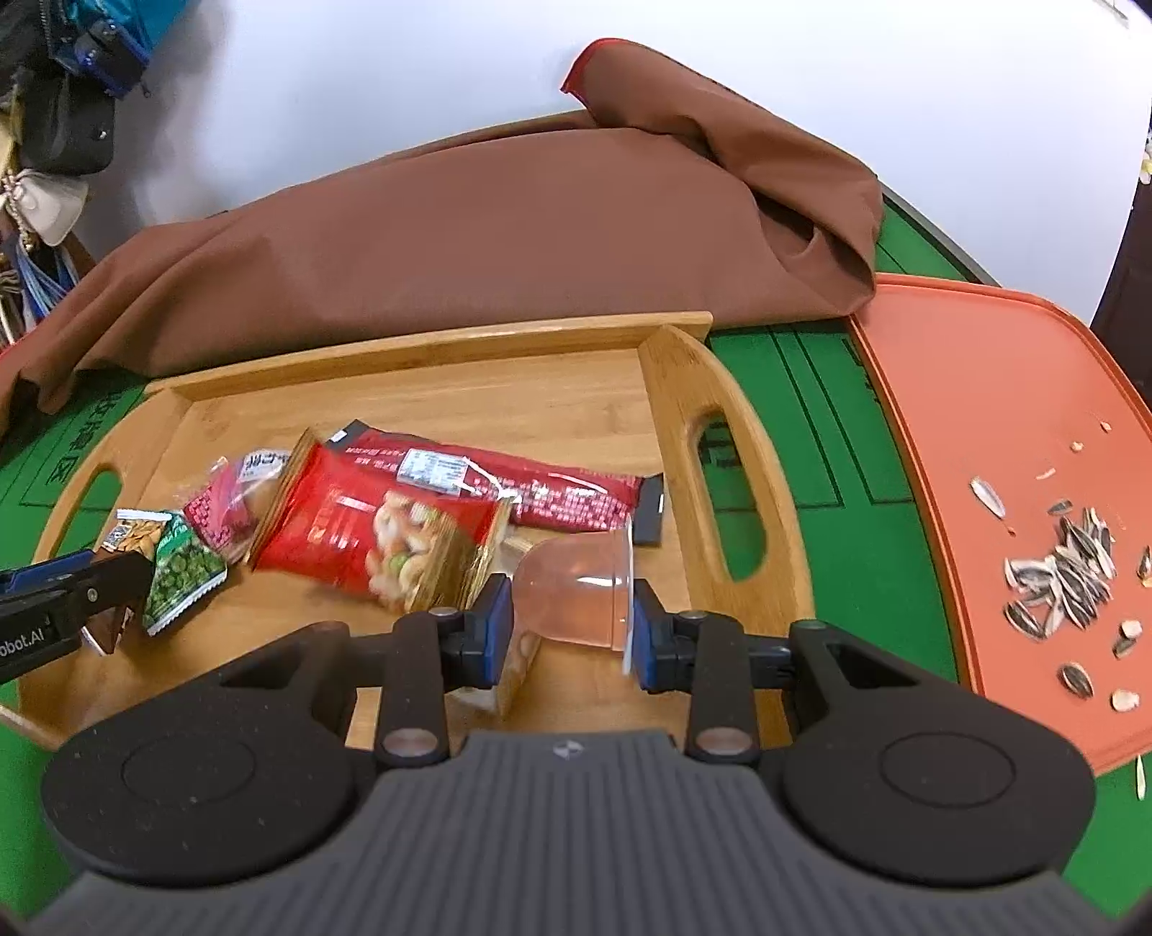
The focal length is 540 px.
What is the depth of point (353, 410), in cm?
27.3
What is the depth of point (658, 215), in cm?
33.2
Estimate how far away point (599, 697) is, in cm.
16.5
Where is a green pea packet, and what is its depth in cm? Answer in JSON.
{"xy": [189, 570], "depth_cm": 18.1}
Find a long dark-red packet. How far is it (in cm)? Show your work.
Location: (561, 498)
Endpoints: (349, 456), (662, 512)
Size in pixels = √((662 - 349)² + (512 - 456)²) = 318 px
Physical size ≈ 13.0 cm
Depth = focal length · physical size / size in pixels = 540 · 13.0 / 318 = 22.1 cm
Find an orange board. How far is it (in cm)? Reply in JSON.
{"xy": [990, 381], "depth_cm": 26.3}
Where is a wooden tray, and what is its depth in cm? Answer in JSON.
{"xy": [613, 391], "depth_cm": 26.8}
